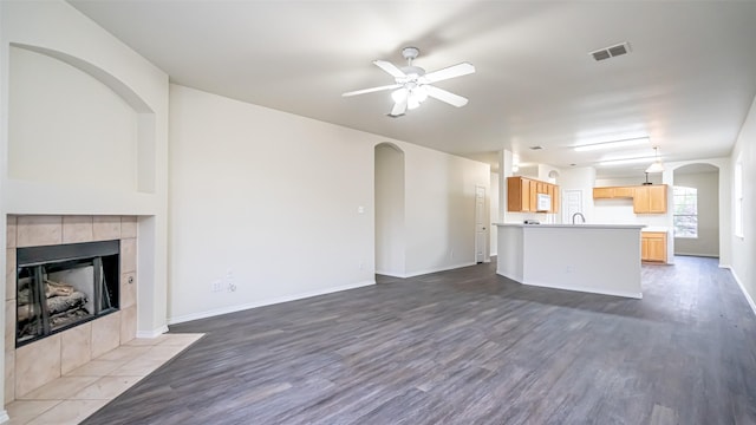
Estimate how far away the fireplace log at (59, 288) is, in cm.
273.0
